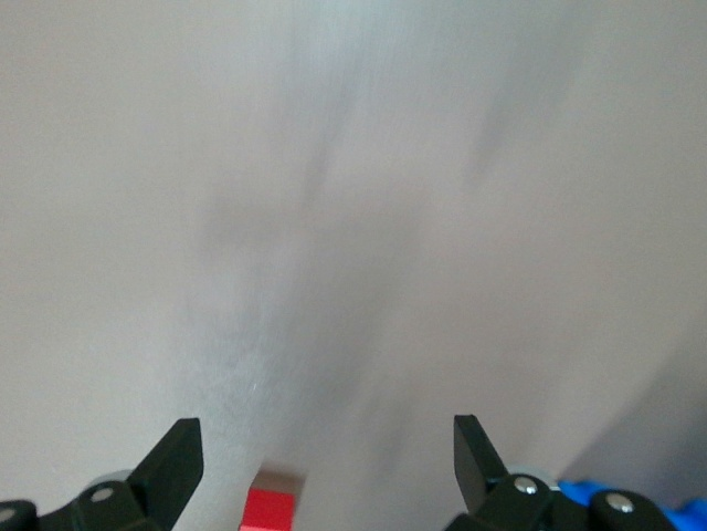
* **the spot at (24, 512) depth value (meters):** 0.097
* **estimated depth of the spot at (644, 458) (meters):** 0.342
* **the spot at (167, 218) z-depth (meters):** 0.262
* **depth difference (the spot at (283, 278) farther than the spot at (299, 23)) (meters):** 0.042
